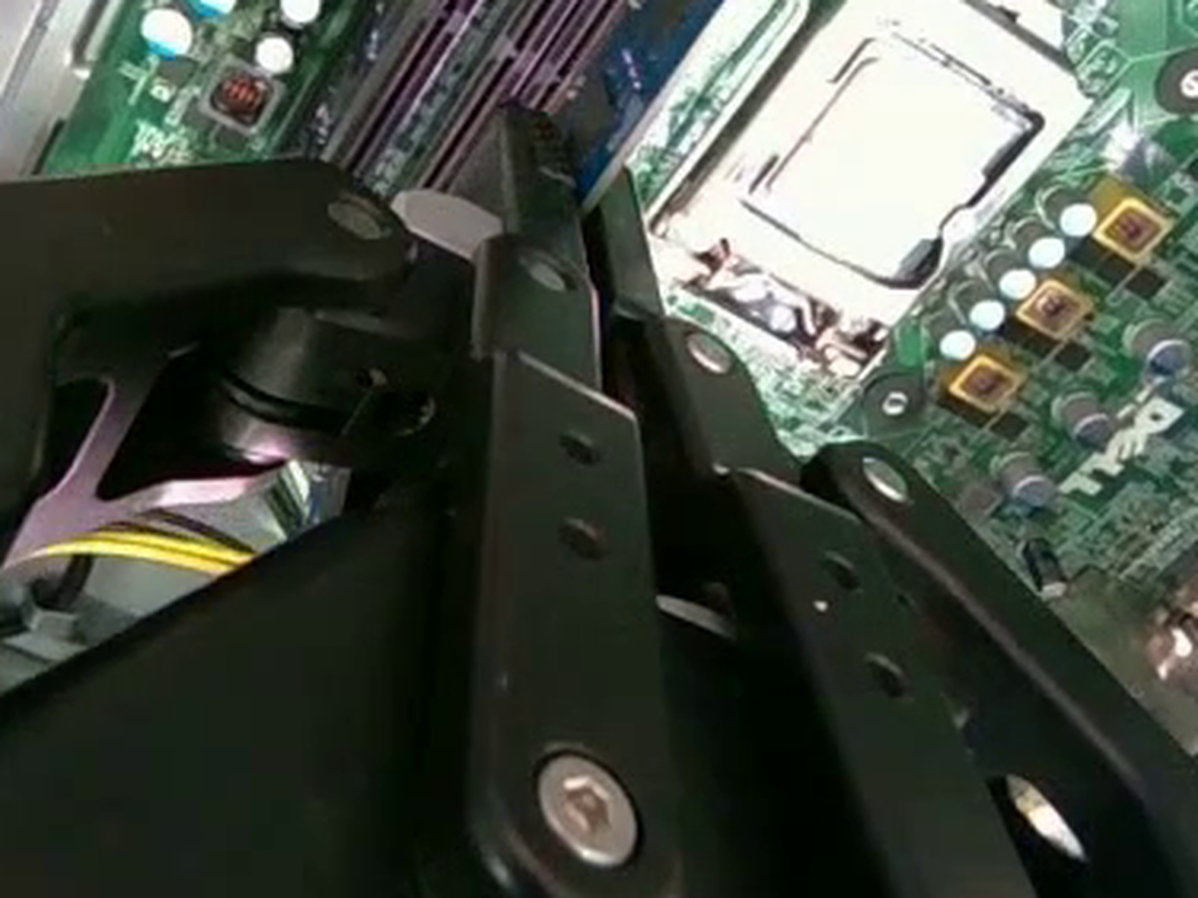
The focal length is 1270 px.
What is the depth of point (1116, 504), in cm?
25.2
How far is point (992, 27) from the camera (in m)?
0.20
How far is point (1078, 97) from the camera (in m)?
0.20
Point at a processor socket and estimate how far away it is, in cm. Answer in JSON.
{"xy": [912, 106], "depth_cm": 20.3}
